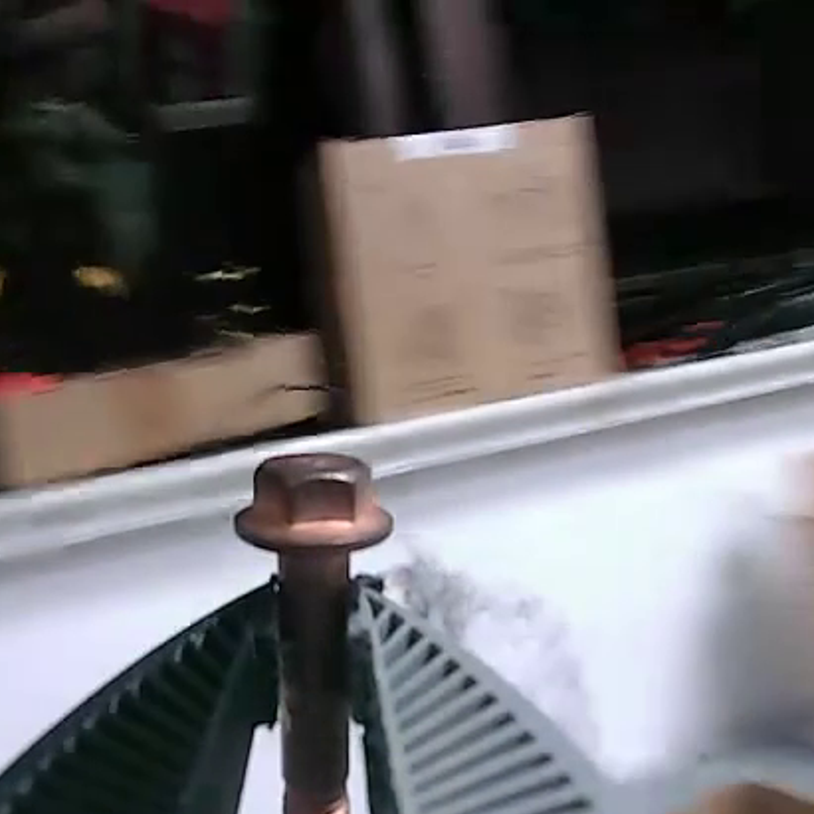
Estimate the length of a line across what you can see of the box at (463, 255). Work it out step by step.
Real size: about 18.6 cm
Endpoints: (449, 130), (480, 402)
Apparent size = sqrt((480 - 449)^2 + (402 - 130)^2) = 274 px
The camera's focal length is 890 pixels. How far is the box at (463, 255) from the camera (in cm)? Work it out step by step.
Depth = focal length * real size / apparent size = 890 * 18.6 / 274 = 60.4 cm
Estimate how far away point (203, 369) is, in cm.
60.0
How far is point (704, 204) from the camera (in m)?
0.84
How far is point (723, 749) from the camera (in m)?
0.72
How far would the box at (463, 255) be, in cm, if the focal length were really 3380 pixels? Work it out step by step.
Depth = focal length * real size / apparent size = 3380 * 18.6 / 274 = 229.4 cm
